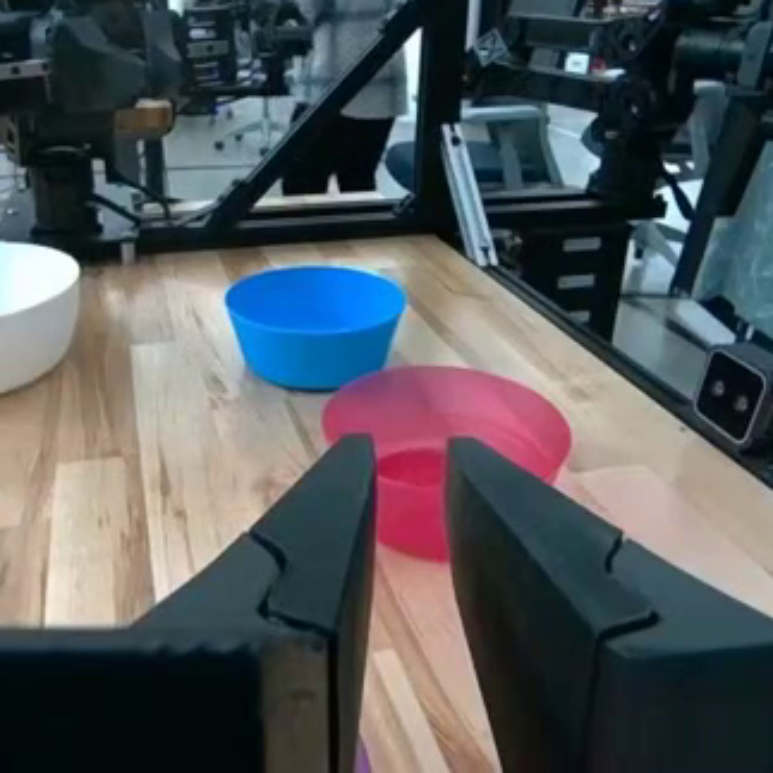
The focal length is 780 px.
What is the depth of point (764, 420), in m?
0.405
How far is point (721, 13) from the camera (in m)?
0.764
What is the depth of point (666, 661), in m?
0.049
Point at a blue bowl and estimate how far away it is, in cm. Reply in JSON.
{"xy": [343, 338], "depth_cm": 46.8}
